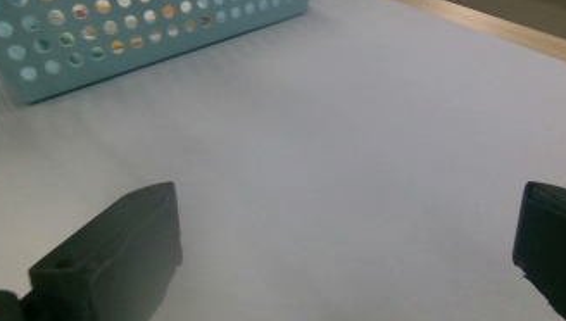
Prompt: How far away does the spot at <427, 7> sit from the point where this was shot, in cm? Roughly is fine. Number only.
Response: 44

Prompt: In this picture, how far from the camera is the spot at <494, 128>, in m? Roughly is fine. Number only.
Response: 0.24

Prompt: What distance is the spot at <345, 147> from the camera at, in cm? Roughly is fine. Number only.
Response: 23

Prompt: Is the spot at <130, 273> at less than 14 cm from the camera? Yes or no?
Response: Yes

